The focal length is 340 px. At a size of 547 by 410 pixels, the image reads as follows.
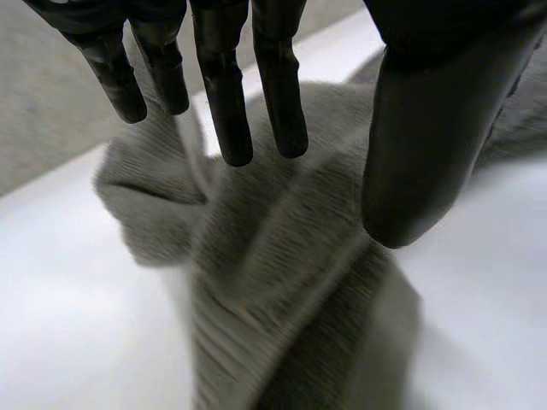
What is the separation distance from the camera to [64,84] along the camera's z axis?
56.8 cm

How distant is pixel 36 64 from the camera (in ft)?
1.77

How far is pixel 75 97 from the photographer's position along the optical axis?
0.58 m

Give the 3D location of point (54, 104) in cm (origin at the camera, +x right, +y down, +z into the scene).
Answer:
(-37.8, -17.8, 57.1)

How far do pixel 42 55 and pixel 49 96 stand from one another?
63mm

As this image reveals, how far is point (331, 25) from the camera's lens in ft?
2.55

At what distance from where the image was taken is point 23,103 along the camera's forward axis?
0.55 metres

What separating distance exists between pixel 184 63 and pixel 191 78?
0.03 m

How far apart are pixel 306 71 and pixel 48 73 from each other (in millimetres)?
433

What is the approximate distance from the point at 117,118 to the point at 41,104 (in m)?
0.12

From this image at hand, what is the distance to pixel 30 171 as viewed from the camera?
58.6 cm

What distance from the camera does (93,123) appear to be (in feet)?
2.00

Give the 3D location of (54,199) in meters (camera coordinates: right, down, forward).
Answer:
(-0.322, -0.012, 0.486)

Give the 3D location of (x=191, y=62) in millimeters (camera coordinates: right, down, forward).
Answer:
(-162, -286, 658)

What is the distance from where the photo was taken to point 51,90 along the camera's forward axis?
563 mm

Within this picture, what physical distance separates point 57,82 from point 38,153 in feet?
0.42

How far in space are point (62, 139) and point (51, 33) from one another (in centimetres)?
17.1

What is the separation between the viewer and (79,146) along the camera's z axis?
611 mm
